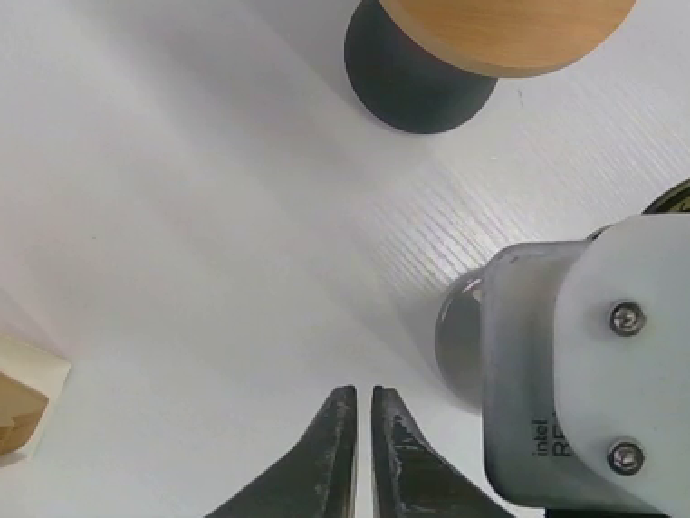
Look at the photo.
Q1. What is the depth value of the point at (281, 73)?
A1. 408 millimetres.

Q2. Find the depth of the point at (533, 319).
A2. 110 millimetres.

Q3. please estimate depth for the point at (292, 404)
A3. 387 millimetres.

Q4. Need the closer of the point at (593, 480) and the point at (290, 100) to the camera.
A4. The point at (593, 480).

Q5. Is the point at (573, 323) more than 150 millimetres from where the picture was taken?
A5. Nope.

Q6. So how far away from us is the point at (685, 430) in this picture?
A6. 97 millimetres.

